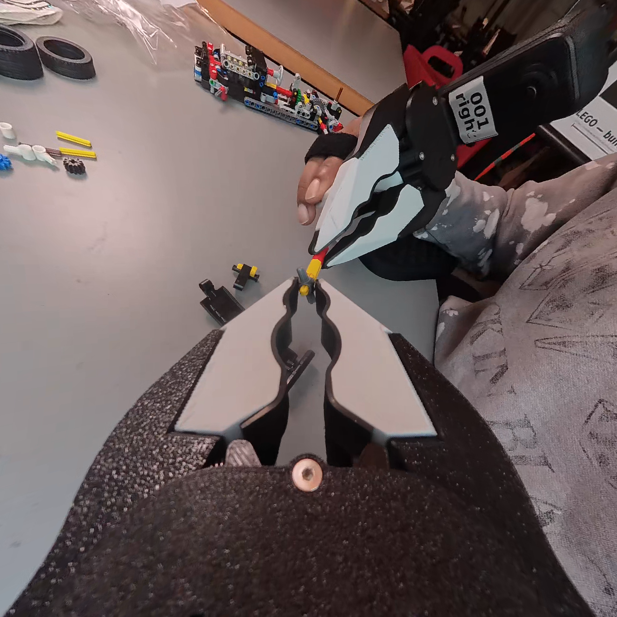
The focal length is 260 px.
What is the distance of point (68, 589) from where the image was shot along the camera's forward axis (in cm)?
3.9

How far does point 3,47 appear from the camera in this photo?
217 millimetres

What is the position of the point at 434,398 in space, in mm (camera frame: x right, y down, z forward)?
(35, 25, 72)

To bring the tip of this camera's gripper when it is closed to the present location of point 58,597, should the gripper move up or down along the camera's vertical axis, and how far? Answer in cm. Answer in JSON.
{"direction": "down", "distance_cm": 5.8}

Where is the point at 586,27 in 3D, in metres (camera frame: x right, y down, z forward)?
(0.134, -0.136, 0.125)

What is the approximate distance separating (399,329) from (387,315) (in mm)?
20

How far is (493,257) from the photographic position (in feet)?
1.20

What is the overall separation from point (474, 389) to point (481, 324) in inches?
2.60

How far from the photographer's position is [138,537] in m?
0.04

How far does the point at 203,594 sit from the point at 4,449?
16.1 centimetres

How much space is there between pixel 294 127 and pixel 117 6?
0.24 metres

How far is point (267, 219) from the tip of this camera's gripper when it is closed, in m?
0.16

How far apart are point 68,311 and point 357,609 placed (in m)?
0.21

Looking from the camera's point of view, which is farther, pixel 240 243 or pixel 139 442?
pixel 240 243

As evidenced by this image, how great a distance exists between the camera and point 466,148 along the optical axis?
0.83 m

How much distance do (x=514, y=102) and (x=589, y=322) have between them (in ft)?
0.49

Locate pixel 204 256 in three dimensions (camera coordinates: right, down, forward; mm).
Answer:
(-91, -46, 227)

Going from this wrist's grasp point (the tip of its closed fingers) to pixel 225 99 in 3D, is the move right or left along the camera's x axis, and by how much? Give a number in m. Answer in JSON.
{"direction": "left", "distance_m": 0.114}

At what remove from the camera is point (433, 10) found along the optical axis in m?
2.36

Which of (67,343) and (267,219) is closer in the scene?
(67,343)

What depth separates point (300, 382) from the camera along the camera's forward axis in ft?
0.68

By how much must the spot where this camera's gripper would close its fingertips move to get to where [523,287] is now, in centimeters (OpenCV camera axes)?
(19.2, -0.4, 7.9)

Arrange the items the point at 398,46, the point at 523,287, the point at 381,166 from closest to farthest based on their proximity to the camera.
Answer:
the point at 381,166, the point at 523,287, the point at 398,46

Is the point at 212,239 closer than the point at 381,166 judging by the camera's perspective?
No

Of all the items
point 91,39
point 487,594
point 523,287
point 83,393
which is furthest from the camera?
point 91,39

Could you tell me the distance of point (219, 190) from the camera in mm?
274

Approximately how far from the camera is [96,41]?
1.013 ft
